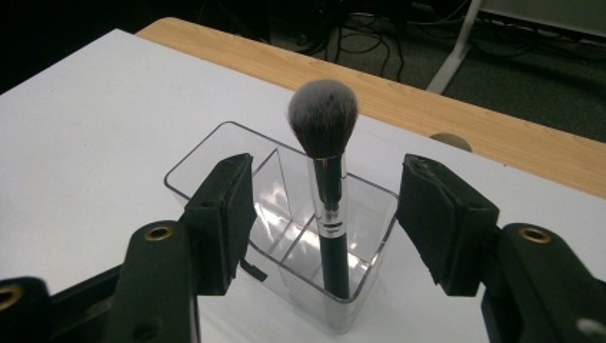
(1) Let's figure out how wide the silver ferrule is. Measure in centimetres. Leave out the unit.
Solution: 1.8
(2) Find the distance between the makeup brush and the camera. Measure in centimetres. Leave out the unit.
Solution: 14.1
